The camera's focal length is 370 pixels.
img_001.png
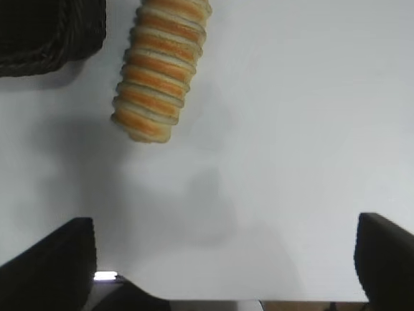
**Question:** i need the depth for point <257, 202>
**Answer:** 299mm

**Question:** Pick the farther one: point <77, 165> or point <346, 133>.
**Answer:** point <77, 165>

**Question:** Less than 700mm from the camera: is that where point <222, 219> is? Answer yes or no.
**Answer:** yes

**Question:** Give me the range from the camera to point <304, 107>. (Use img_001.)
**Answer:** 305mm

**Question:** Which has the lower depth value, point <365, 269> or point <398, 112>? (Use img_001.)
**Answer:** point <365, 269>

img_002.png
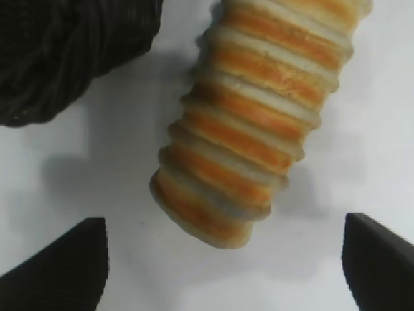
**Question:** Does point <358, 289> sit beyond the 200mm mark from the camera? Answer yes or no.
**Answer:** no

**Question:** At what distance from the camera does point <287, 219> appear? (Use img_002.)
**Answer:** 174mm

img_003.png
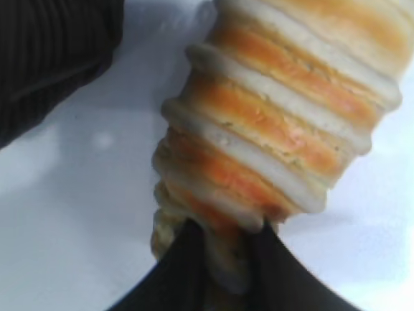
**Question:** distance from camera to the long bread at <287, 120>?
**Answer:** 94mm

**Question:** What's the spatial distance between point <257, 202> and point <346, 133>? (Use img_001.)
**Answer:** 91mm

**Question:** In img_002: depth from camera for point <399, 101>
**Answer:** 165mm

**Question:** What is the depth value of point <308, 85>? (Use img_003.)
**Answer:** 94mm

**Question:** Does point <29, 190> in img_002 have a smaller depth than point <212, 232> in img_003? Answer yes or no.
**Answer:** no

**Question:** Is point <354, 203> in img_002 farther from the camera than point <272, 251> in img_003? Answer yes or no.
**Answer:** yes

